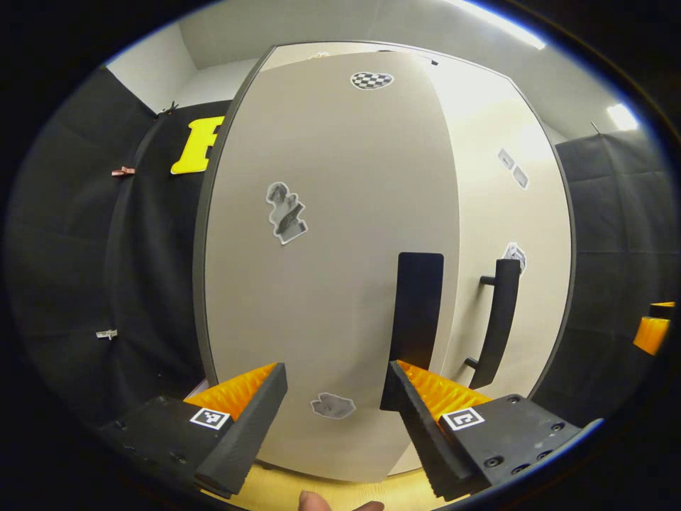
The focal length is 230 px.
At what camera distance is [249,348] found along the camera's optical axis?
212 mm

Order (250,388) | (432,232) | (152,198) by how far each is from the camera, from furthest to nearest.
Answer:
(152,198)
(432,232)
(250,388)

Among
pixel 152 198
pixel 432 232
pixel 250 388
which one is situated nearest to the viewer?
pixel 250 388

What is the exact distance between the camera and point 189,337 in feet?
2.178

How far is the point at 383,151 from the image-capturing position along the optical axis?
0.201 metres

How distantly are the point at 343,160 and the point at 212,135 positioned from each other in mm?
827

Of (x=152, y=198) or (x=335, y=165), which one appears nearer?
(x=335, y=165)

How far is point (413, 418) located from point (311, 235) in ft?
0.601

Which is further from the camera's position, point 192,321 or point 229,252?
point 192,321

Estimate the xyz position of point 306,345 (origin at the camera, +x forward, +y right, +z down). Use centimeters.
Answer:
(20.8, -3.4, 10.2)

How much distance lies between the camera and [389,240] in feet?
0.655

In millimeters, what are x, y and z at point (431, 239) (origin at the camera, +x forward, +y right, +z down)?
(193, 82, -17)

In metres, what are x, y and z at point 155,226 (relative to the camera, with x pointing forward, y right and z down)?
(0.633, -0.689, -0.126)

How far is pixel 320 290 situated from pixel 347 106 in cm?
23.3

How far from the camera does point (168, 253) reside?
2.135 feet

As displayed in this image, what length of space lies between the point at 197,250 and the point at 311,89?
0.866 ft

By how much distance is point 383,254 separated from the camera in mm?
200

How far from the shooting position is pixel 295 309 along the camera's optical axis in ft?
0.690

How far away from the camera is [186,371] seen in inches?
25.76

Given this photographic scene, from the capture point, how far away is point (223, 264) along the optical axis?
0.217 m

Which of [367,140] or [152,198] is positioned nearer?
[367,140]

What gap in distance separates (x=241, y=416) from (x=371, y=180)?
223 mm

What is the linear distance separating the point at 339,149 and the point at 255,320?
216 millimetres
